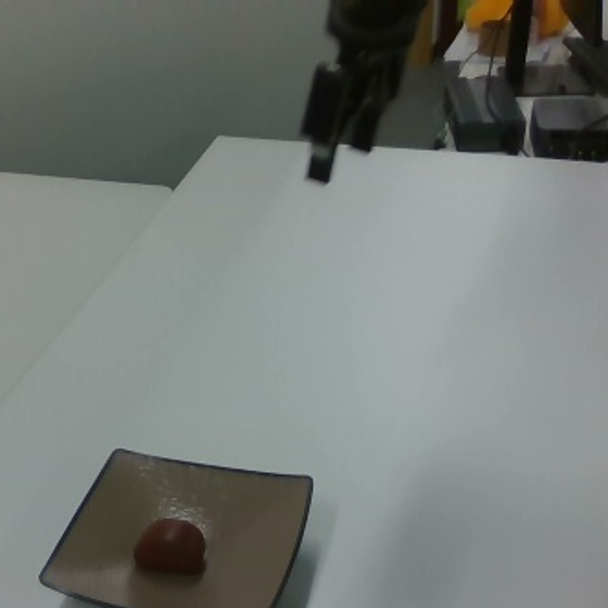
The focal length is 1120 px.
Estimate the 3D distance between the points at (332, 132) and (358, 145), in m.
0.124
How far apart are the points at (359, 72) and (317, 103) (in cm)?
4.6
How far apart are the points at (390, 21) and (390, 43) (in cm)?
1.8
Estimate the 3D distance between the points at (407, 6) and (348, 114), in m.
0.094
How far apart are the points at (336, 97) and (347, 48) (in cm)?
4.6
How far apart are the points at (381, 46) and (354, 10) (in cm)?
3.7
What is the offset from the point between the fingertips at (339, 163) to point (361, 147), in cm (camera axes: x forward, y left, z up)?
2.8, -2.5, 2.2
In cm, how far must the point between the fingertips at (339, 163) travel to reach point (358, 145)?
4.4
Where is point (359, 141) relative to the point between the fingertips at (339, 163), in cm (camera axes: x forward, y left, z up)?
2.7, -2.3, 2.7
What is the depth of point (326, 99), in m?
0.910
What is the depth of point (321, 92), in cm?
91.2
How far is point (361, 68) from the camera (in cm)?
92.2
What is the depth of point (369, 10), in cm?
89.1
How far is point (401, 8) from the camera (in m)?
0.889
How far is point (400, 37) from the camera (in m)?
0.905
